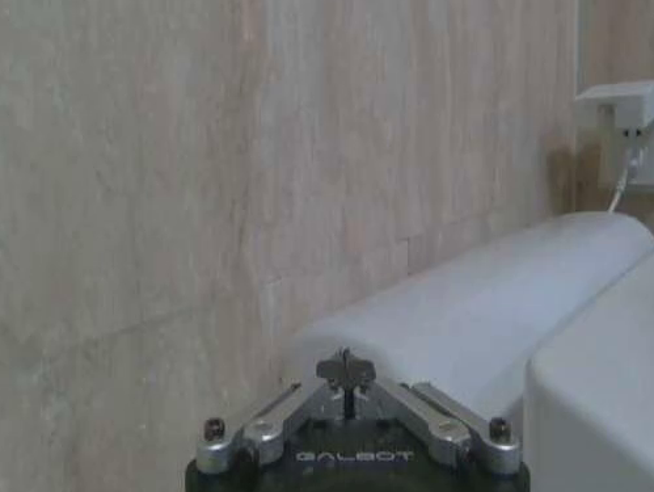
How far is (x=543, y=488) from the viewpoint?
0.202m

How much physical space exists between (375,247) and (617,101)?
0.426 metres

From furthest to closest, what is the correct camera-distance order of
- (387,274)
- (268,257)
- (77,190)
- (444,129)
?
1. (444,129)
2. (387,274)
3. (268,257)
4. (77,190)

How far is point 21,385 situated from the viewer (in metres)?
0.245

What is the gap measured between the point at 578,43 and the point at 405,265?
1.736 feet

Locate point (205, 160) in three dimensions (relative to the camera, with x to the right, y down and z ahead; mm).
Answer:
(-92, -48, 320)

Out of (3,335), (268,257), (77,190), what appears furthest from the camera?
(268,257)

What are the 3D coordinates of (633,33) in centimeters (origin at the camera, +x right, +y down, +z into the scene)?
(50.6, -26.3, 69.5)

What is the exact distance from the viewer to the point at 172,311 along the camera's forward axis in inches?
11.87

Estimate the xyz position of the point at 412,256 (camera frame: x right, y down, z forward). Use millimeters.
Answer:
(98, 9, 496)

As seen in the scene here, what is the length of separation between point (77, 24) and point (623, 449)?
337mm

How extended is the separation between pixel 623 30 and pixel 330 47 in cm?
59.4

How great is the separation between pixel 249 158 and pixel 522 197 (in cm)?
48.3

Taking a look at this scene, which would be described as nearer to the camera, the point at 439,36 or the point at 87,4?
the point at 87,4

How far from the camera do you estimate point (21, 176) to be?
246 mm

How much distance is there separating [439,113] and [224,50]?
0.282 m

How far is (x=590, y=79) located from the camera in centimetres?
74.6

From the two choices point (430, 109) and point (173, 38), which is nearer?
point (173, 38)

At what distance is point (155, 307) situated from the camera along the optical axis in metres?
0.294

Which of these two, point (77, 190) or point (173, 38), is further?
point (173, 38)

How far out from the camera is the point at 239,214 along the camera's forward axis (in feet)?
1.111

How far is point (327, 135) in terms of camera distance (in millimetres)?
402

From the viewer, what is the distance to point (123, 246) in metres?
0.281
